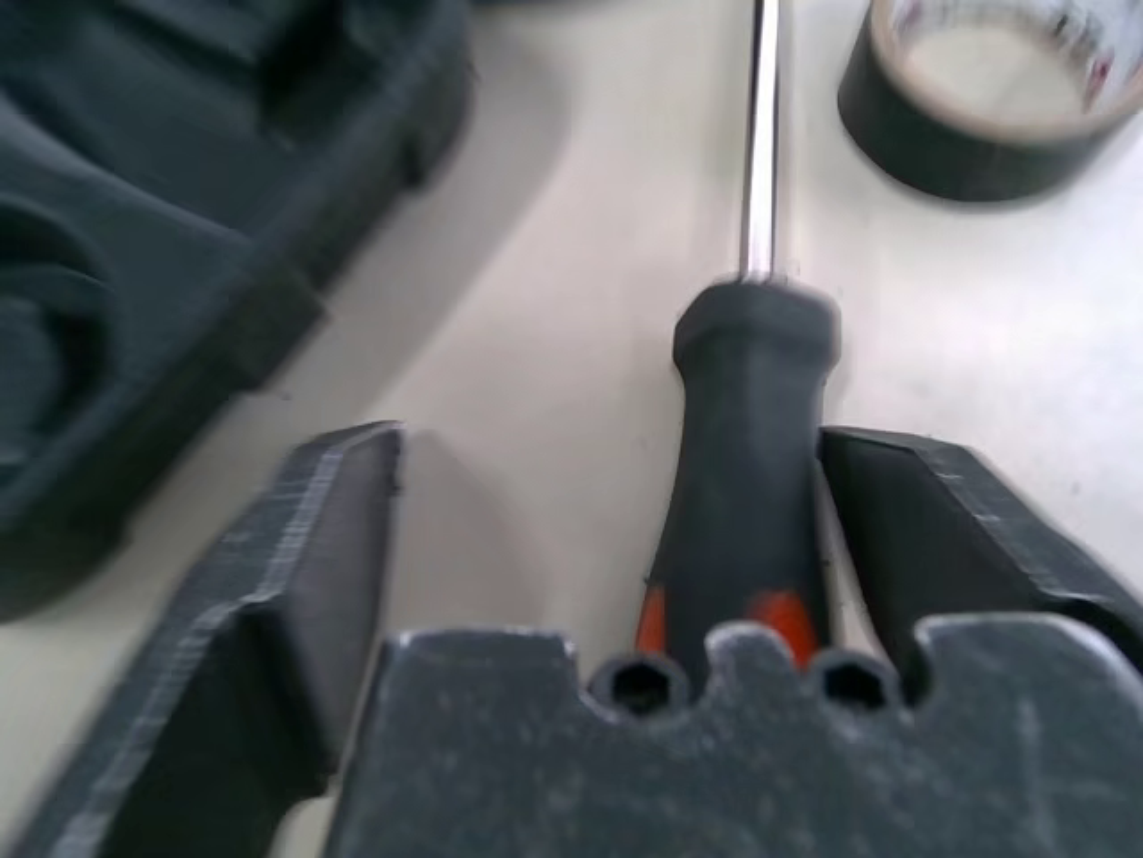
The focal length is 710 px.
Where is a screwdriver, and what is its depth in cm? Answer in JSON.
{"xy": [756, 338], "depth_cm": 9.7}
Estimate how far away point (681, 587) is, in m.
0.084
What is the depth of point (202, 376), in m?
0.094
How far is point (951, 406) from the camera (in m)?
0.112
